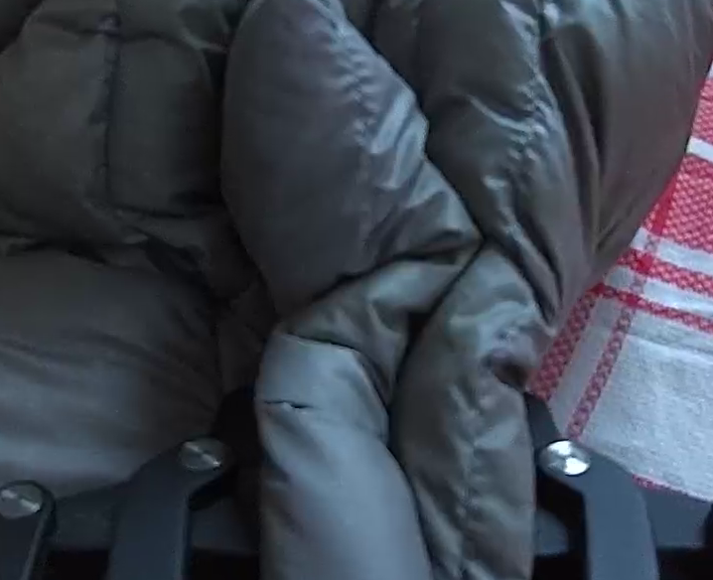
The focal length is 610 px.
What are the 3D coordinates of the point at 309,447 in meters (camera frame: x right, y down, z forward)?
(-0.006, 0.021, 0.078)

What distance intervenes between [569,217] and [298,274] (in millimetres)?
47

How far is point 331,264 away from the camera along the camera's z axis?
9.2 centimetres

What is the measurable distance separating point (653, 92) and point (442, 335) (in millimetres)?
67

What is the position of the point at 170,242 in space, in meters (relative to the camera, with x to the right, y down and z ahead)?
(-0.034, -0.008, 0.109)

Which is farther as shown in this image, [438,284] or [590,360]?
[590,360]

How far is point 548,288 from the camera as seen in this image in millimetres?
96

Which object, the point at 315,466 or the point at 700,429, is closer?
the point at 315,466

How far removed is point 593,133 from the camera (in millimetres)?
103

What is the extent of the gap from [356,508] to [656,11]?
4.24 inches

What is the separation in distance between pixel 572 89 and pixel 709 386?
0.260 ft

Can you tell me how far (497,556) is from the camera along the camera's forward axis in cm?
7.2

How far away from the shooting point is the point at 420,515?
77 millimetres

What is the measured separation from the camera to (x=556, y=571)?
0.072 m

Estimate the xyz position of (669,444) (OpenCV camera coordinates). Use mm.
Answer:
(70, 38, 123)

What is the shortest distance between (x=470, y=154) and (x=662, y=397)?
0.079 meters

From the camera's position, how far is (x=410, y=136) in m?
0.094

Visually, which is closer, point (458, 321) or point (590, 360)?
point (458, 321)

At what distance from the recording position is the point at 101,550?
7.1 centimetres

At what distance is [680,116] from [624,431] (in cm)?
7.2

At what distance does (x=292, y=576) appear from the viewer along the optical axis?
0.228 ft
